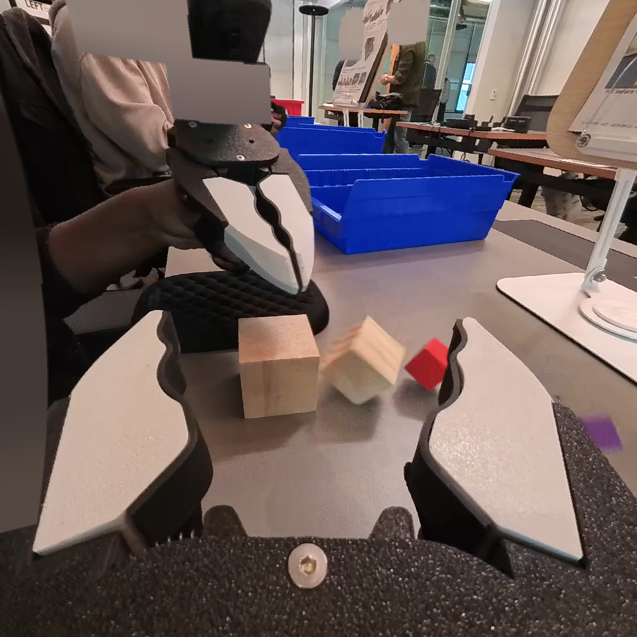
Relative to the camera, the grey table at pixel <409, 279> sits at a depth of 43cm.
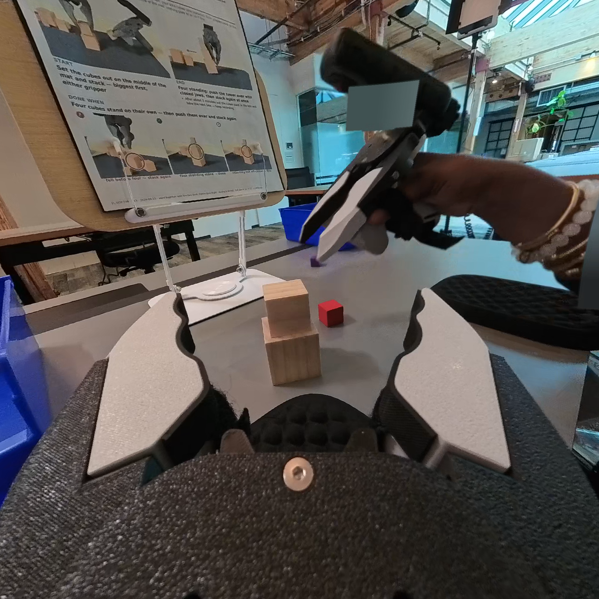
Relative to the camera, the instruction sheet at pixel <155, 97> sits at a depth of 34cm.
